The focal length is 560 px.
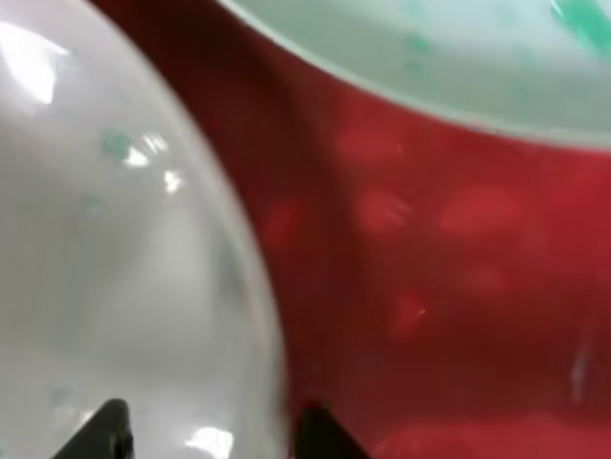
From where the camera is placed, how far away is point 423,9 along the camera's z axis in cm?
9.4

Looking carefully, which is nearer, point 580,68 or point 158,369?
point 580,68

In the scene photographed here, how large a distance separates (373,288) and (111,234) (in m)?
0.056

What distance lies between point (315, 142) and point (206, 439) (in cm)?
6.9

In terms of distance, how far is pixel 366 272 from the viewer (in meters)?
0.112

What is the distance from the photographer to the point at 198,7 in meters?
0.108

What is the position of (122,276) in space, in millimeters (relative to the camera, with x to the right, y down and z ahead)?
(-41, 10, 121)

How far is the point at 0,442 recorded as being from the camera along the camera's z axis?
138 mm

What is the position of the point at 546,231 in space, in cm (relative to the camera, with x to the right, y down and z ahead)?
(4.0, 0.0, 10.3)

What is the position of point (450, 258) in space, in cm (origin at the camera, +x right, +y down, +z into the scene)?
(2.6, 0.5, 10.8)

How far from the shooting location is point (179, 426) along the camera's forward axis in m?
0.124

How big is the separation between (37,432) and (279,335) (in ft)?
0.231

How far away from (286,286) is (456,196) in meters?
0.037

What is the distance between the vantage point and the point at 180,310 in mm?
119

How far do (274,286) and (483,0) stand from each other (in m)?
0.063

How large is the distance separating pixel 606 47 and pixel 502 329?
0.049 metres

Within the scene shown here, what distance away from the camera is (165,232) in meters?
0.116

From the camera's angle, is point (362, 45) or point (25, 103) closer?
point (362, 45)

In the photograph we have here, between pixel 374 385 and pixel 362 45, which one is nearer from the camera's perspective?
pixel 362 45

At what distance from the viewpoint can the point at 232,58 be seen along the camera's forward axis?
109mm

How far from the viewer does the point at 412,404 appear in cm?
11.6
